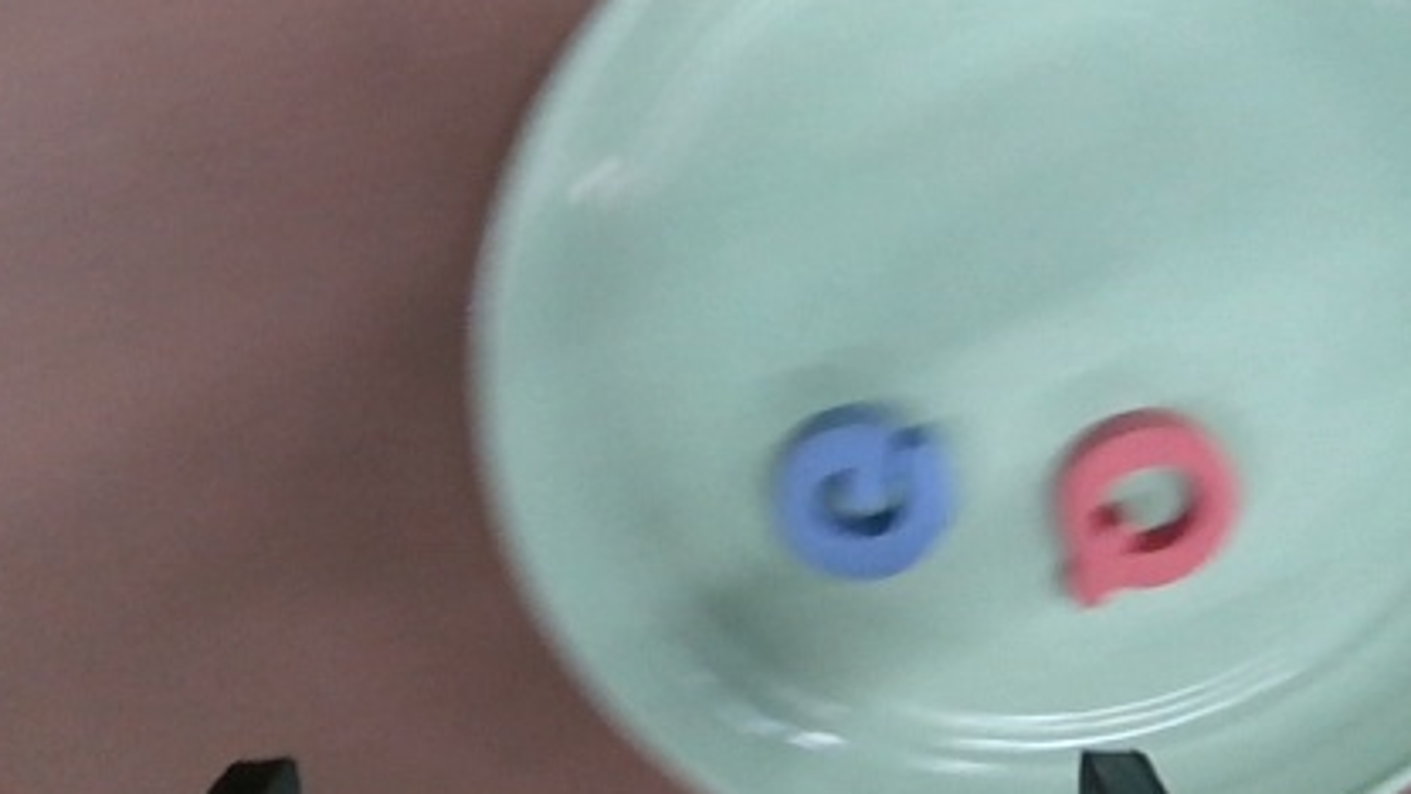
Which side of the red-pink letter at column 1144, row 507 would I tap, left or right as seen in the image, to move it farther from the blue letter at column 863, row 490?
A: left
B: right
A
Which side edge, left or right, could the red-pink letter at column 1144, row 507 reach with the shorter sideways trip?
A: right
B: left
A
